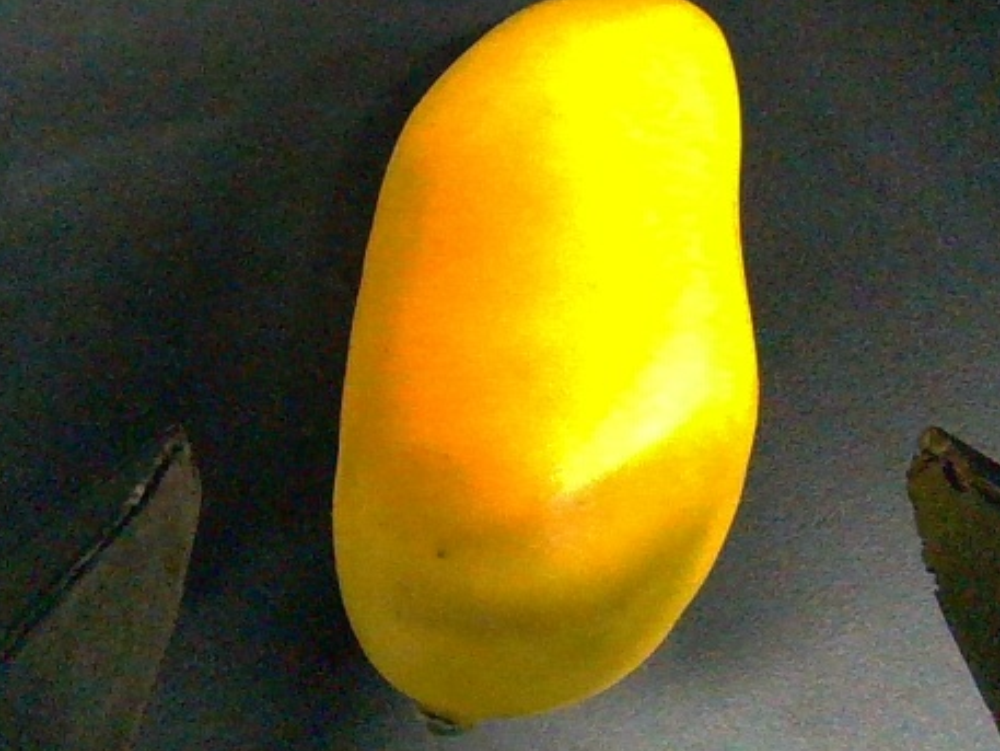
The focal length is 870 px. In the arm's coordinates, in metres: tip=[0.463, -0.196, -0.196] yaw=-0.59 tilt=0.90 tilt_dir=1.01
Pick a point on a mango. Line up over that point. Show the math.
Mango: pixel (548, 386)
Going straight down, the gripper lands at: (530, 455)
Error right in the picture ≈ 0.002 m
Error up in the picture ≈ 0.009 m
Picture right, in the arm's axes = (cos(yaw), sin(yaw)) = (cos(-0.59), sin(-0.59)) = (0.831, -0.556)
Picture up, in the arm's axes = (-sin(yaw), cos(yaw)) = (0.556, 0.831)
Move = error right * picture right + error up * picture up = 0.002 * (0.831, -0.556) + 0.009 * (0.556, 0.831) = (0.007, 0.006) m
Target = tip + move = (0.463, -0.196) + (0.007, 0.006) = (0.470, -0.190) m
Distance to move = sqrt(0.007^2 + 0.006^2) = 0.009 m
Lined up to begin with (within 0.02 m)? 0.009 < 0.02, so yes
